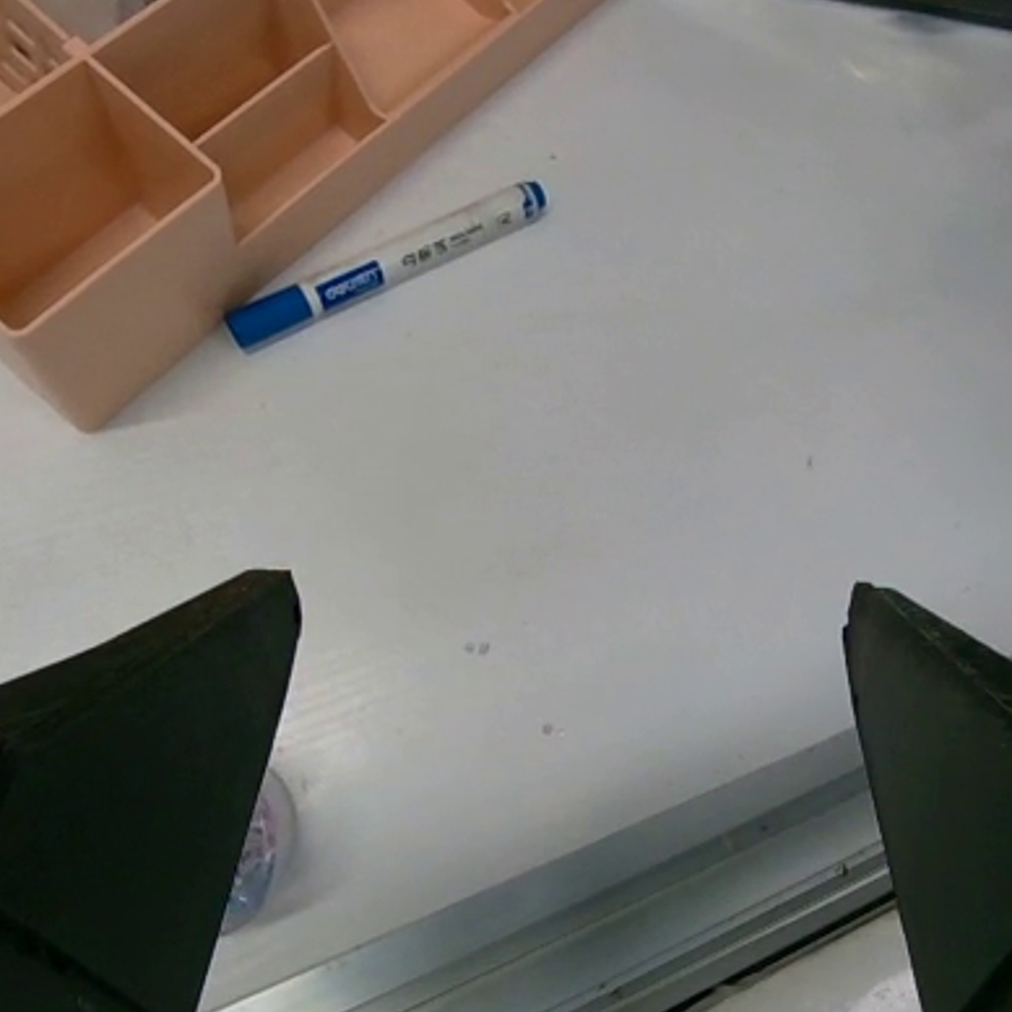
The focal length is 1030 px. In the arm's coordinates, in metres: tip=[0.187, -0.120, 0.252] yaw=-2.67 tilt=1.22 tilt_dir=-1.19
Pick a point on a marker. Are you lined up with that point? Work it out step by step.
Marker: at (511, 209)
Going straight down, the gripper lands at: (436, 737)
Gap right in the picture ≈ 0.016 m
Gap up in the picture ≈ 0.217 m
Picture right, in the arm's axes = (cos(yaw), sin(yaw)) = (cos(-2.67), sin(-2.67)) = (-0.891, -0.454)
Picture up, in the arm's axes = (-sin(yaw), cos(yaw)) = (0.454, -0.891)
Move = gap right × picture right + gap up × picture up = 0.016 × (-0.891, -0.454) + 0.217 × (0.454, -0.891) = (0.084, -0.201) m
Target = tip + move = (0.187, -0.120) + (0.084, -0.201) = (0.271, -0.321) m
Length of the move = √(0.084² + (-0.201)²) = 0.218 m
Lined up (within 0.02 m)? 0.218 ≥ 0.02, so no
